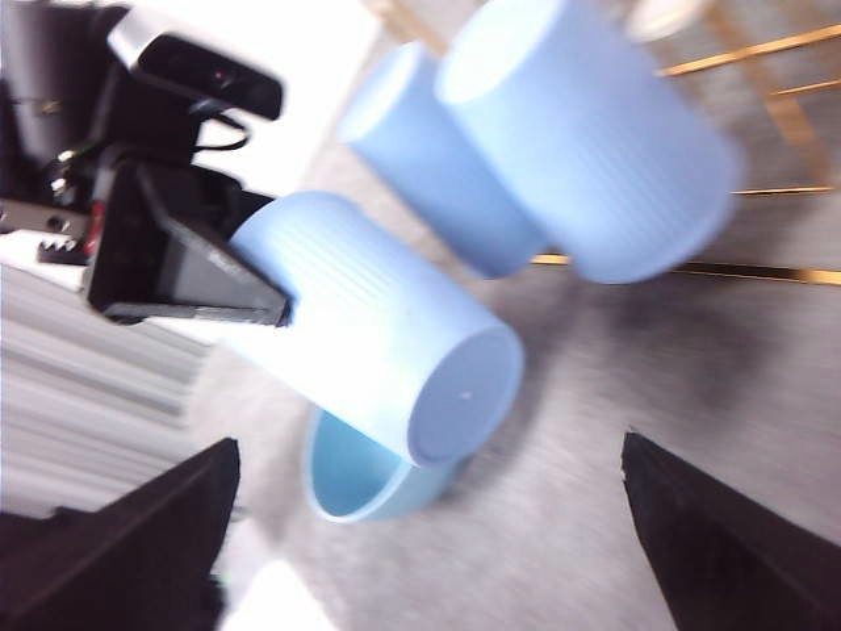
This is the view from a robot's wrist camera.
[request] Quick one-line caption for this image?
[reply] A wrist camera view of a black gripper holding a blue plastic-looking cup near other blue cups and a gold wire rack.
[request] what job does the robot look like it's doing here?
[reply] Handling cups at a wire rack
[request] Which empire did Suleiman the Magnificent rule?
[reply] He ruled the Ottoman Empire.
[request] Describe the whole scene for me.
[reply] A black robot gripper on the left is holding a light blue cup tilted over a grey surface. Another blue cup lies open end out just below it, and two more sit on a gold wire rack at the top. Dark gripper fingers from the camera's own side show at the bottom corners.
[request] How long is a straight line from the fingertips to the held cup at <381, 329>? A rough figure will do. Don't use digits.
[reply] Nine centimetres.
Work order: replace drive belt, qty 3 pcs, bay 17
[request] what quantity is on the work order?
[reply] 3 pcs
